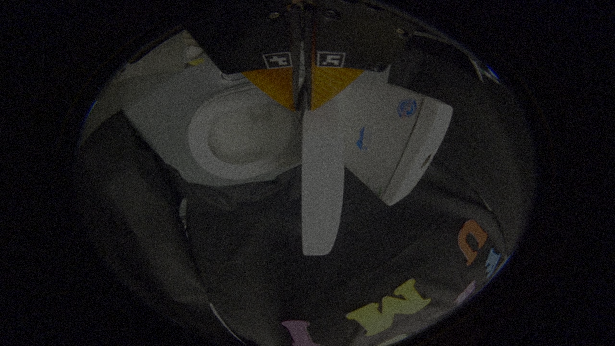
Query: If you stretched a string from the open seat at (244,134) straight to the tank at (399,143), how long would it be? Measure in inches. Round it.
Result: 21in
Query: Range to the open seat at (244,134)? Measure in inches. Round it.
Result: 23in
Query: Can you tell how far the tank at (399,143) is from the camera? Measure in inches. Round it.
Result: 12in
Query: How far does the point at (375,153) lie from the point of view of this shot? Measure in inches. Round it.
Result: 16in
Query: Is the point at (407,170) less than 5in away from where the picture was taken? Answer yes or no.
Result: no
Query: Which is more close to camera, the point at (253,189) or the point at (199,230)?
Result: the point at (199,230)
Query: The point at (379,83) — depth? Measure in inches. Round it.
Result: 11in
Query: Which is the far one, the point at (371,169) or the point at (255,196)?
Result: the point at (255,196)
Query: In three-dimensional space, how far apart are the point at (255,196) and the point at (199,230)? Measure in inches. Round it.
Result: 21in
